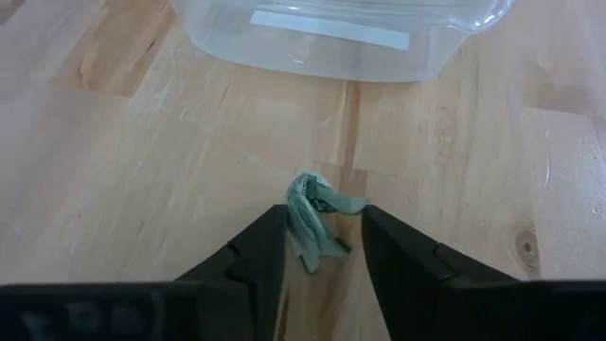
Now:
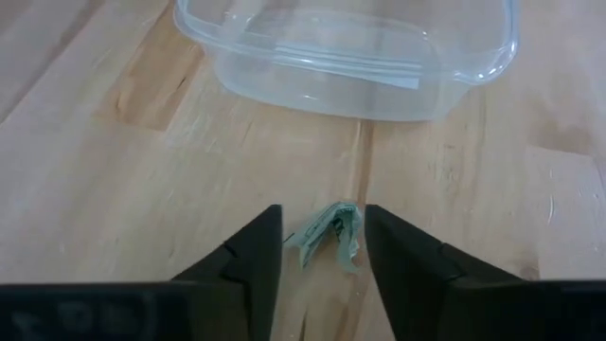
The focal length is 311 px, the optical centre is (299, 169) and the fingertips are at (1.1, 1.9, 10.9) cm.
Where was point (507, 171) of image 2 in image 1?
[502, 133]
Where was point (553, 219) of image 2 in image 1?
[550, 181]
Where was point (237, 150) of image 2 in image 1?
[212, 116]
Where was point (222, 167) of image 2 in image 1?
[196, 134]
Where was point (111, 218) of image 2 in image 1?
[72, 193]
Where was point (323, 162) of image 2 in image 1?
[306, 126]
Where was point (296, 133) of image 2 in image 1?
[278, 96]
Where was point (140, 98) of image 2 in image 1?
[105, 63]
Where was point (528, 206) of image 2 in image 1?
[524, 169]
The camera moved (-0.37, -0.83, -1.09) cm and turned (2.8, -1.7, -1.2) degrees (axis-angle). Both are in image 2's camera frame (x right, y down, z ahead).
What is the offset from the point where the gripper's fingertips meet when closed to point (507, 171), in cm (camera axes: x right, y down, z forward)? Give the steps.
Same point in image 1: (502, 133)
Lens distortion: small
With the camera's turn undone = (502, 133) rotated by (-2.8, 1.7, 1.2) degrees = (515, 152)
Parallax in y = 152 - 171 = -19 px
Pixels from centre = 152 - 169 = -17 px
Depth = (focal length * move down - pixels from centre * move ahead) / parallax = (311 * (-0.83) - (-17) * (-1.09)) / (-19) = (-258.13 - 18.53) / (-19) = -276.66 / (-19) = 14.6 cm
Right of the camera ≈ 10.0 cm
Down from the camera ≈ 0.1 cm
From the fingertips = (right, down, depth) - fingertips = (10.0, 0.1, 14.6) - (1.1, 1.9, 10.9) = (8.9, -1.8, 3.7) cm
If I closed now, would that point be between the fingertips? no
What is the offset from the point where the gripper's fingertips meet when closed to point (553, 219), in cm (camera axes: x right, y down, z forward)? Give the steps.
Same point in image 1: (550, 181)
Lens distortion: small
With the camera's turn undone = (550, 181) rotated by (-2.8, 1.7, 1.2) degrees = (566, 202)
Parallax in y = 202 - 219 = -17 px
Pixels from centre = 202 - 169 = 33 px
Depth = (focal length * move down - pixels from centre * move ahead) / parallax = (311 * (-0.83) - 33 * (-1.09)) / (-17) = (-258.13 - (-35.97)) / (-17) = -222.16 / (-17) = 13.1 cm
Right of the camera ≈ 10.9 cm
Down from the camera ≈ 2.1 cm
From the fingertips = (right, down, depth) - fingertips = (10.9, 2.1, 13.1) - (1.1, 1.9, 10.9) = (9.8, 0.2, 2.2) cm
If I closed now, would that point be between the fingertips? no
